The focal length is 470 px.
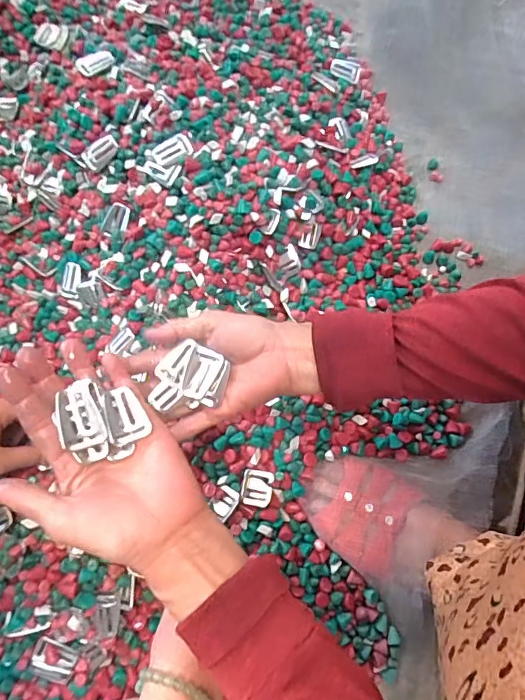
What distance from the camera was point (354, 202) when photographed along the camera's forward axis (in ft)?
1.82

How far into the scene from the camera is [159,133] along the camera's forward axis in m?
0.49

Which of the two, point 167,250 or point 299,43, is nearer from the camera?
point 167,250

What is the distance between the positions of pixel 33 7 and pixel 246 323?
20.90 inches

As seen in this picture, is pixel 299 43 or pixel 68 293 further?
pixel 299 43

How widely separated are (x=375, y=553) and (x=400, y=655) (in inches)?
4.26

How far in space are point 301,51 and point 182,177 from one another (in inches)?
10.92

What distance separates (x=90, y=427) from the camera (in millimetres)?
300

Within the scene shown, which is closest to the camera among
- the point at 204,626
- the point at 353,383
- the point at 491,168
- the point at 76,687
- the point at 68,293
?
the point at 204,626

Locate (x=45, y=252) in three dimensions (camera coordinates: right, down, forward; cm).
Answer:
(-25.3, -11.5, 54.6)

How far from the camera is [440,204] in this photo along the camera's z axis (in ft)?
1.93

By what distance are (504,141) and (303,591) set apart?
603 mm

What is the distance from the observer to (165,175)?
1.624 feet

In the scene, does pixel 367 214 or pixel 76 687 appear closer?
pixel 76 687

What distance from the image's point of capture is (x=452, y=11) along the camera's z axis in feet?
2.05

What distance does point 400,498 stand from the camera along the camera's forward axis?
46.8 centimetres

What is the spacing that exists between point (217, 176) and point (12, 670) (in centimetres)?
52.7

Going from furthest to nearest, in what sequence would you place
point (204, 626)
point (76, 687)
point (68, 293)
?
point (68, 293) > point (76, 687) > point (204, 626)

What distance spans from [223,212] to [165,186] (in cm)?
6.9

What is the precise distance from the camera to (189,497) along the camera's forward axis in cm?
29.2

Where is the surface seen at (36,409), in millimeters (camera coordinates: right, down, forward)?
(-139, 37, 287)

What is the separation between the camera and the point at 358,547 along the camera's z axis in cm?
46.6

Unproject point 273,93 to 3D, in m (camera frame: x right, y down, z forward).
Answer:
(0.014, -0.305, 0.555)
